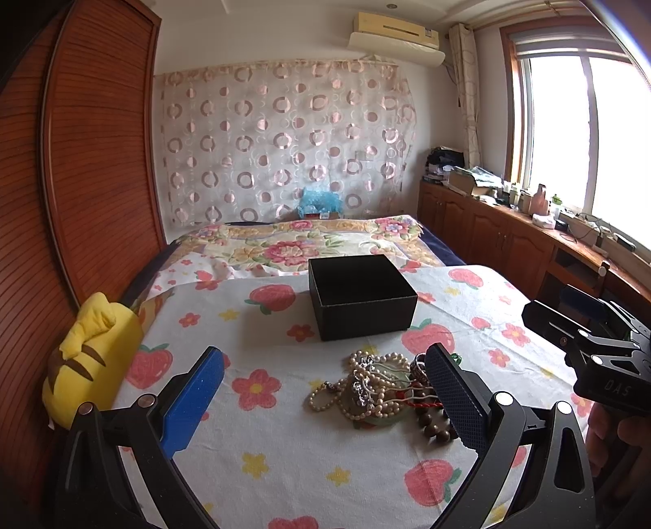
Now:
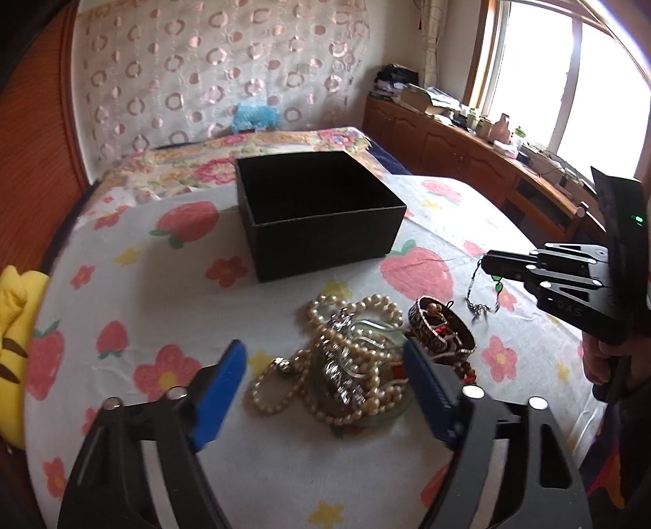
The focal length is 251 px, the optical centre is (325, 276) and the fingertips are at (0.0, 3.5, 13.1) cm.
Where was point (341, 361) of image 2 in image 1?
[363, 383]
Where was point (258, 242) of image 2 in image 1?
[324, 317]
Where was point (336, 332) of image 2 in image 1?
[362, 367]
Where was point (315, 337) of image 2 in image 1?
[351, 372]
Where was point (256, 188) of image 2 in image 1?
[322, 281]
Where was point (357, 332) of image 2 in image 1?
[376, 370]
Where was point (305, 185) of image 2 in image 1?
[357, 280]
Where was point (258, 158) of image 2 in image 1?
[324, 259]
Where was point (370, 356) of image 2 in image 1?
[380, 382]
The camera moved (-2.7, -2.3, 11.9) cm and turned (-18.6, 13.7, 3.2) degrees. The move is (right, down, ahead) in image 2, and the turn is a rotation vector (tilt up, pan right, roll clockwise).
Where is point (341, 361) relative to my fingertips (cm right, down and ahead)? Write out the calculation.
Same point in image 1: (363, 383)
Lens distortion: too large to triangulate
Depth ≈ 13.7 cm
Right of the camera ≈ 0.9 cm
Down from the camera ≈ 4.8 cm
Offset = (right, down, depth) - fingertips = (0.9, 4.8, 13.7) - (0.0, 3.5, 13.1) = (0.9, 1.3, 0.6) cm
If I closed now, would that point be between the fingertips? maybe
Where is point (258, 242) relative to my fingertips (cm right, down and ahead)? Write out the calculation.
Same point in image 1: (324, 317)
Lens distortion: small
Without the rotation = (324, 317) rotated by (18.6, -13.7, -3.2) degrees = (262, 236)
Parallax in y = 236 - 242 = -6 px, too small to triangulate
Depth ≈ 16.5 cm
Right of the camera = (x - centre x) × depth / focal length = (258 - 325) × 16.5 / 251 = -4.4 cm
Down from the camera = (y - centre y) × depth / focal length = (242 - 276) × 16.5 / 251 = -2.2 cm
Offset = (right, down, depth) - fingertips = (-4.4, -2.2, 16.5) - (0.0, 3.5, 13.1) = (-4.4, -5.7, 3.4) cm
If I closed now, would that point be between the fingertips? no
